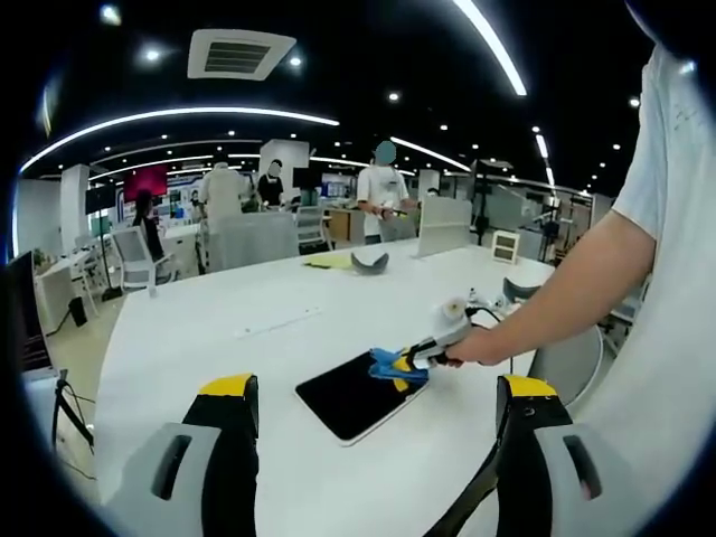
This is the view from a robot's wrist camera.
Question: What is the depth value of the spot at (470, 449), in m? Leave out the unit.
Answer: 0.283

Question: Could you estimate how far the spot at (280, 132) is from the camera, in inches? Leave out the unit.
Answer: 195.0

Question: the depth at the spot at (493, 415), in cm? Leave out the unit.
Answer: 34.5

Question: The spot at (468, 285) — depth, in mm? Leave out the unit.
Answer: 988

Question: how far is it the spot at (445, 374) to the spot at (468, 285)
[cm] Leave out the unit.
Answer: 60.5

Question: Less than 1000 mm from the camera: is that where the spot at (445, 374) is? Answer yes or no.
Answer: yes

